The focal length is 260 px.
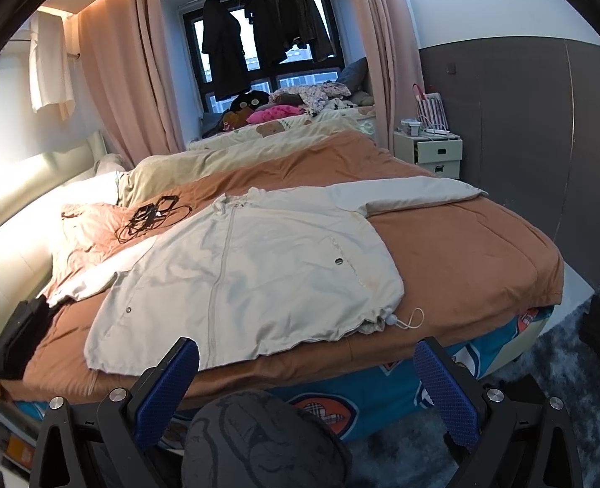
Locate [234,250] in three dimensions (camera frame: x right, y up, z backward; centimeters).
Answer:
(-15.8, -1.5, -60.9)

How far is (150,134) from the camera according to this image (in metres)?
1.62

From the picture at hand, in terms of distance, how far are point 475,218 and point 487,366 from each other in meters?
0.36

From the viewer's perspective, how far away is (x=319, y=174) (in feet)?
3.33

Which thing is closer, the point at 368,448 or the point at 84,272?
the point at 368,448

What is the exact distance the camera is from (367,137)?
112.5cm

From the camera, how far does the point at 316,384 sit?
1.297 feet

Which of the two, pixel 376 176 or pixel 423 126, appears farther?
pixel 423 126

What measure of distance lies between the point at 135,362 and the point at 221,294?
0.20 metres

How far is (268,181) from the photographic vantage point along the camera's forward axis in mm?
1057

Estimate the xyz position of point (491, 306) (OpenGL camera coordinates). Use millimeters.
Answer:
(330, -99, -344)

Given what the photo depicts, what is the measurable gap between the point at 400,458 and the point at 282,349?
0.54 metres

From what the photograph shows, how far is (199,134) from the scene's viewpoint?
2206 millimetres

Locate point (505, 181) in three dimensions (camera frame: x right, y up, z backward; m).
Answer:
(1.255, 0.426, -1.184)

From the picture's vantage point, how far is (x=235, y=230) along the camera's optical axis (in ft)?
2.35

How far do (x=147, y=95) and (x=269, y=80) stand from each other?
139.1 centimetres

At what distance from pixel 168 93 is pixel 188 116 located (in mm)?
413

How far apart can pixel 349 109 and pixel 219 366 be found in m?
2.08

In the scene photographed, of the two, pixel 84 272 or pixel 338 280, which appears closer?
pixel 338 280

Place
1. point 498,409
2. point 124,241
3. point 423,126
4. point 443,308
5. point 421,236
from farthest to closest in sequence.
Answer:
point 423,126, point 124,241, point 421,236, point 443,308, point 498,409

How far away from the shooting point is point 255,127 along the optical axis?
1828 millimetres

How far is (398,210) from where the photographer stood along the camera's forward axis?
63.3 cm

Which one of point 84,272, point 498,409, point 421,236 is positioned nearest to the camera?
point 498,409
